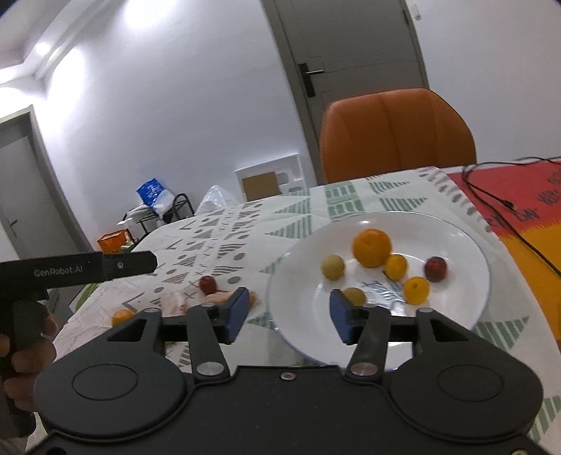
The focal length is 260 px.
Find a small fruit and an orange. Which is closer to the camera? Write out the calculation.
Small fruit: at (416, 288), depth ~ 20.8 cm
Orange: at (372, 244), depth ~ 25.7 cm
Depths: 20.8 < 25.7
Closer to the camera: small fruit
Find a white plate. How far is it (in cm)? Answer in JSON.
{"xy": [298, 289], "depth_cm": 25.8}
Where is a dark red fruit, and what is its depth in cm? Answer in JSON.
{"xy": [435, 267], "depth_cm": 21.8}
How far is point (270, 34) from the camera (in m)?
1.293
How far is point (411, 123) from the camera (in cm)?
67.0
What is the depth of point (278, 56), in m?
1.368
